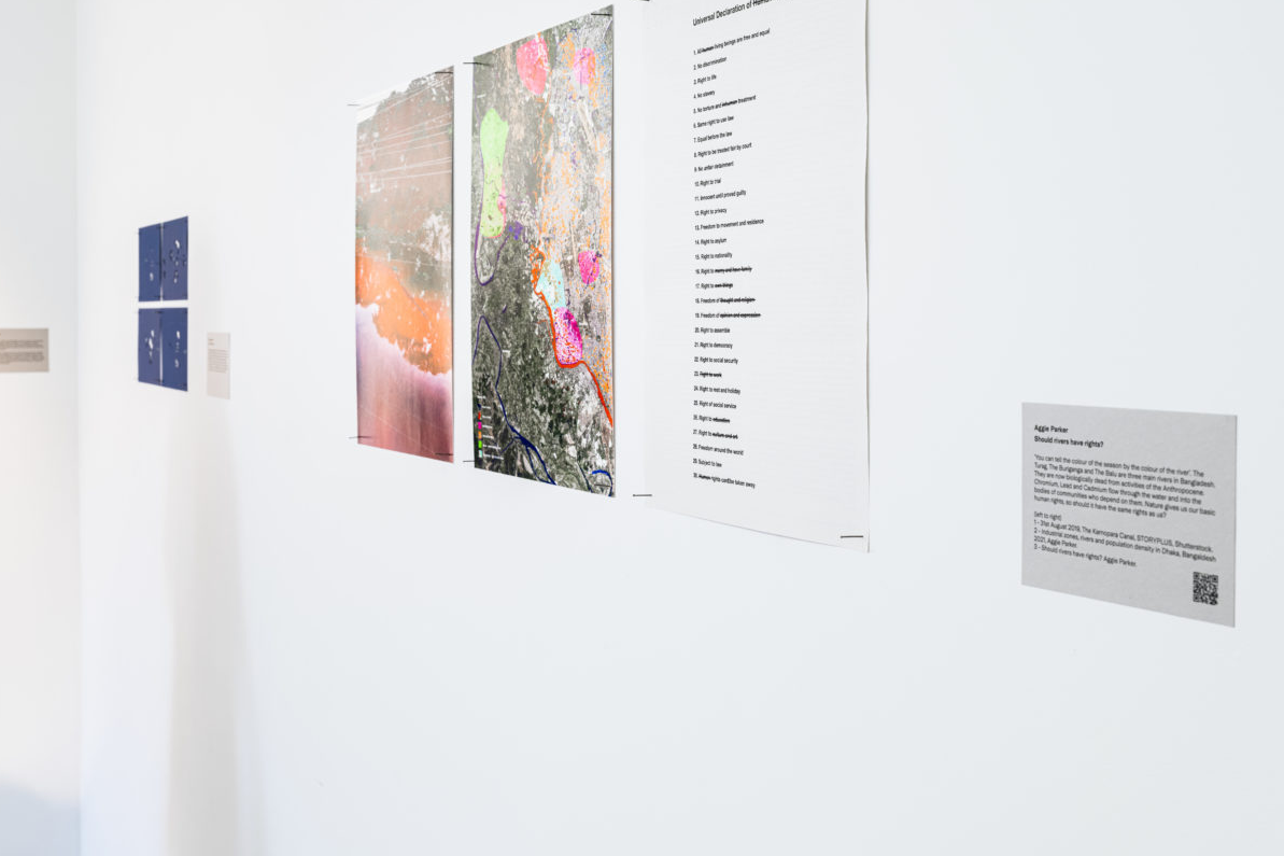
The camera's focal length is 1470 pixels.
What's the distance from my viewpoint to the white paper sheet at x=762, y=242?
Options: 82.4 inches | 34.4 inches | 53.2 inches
82.4 inches
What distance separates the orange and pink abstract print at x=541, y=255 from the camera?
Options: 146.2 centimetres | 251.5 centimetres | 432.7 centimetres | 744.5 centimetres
251.5 centimetres
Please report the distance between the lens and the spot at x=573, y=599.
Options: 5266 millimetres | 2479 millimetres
2479 millimetres
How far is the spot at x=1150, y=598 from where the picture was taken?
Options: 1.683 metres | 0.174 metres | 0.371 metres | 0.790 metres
1.683 metres
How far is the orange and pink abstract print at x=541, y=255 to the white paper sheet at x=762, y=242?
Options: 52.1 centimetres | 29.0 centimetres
52.1 centimetres
